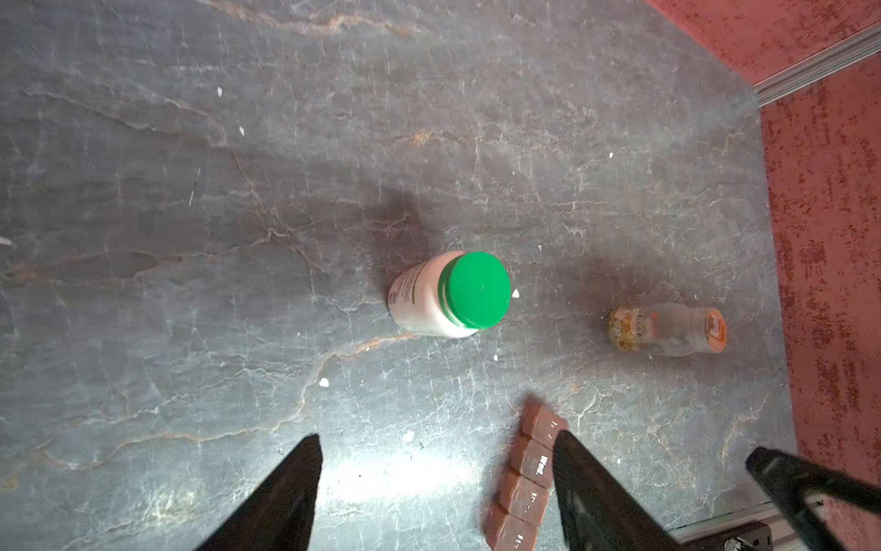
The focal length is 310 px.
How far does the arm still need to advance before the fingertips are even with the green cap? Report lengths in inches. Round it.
3 in or so.
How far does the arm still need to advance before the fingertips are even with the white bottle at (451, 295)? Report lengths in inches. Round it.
3 in or so.
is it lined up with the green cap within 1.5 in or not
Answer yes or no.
Yes.
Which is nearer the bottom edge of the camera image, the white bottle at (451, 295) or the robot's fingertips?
The robot's fingertips are closer to the bottom edge than the white bottle at (451, 295).
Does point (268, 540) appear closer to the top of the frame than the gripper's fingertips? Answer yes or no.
No.
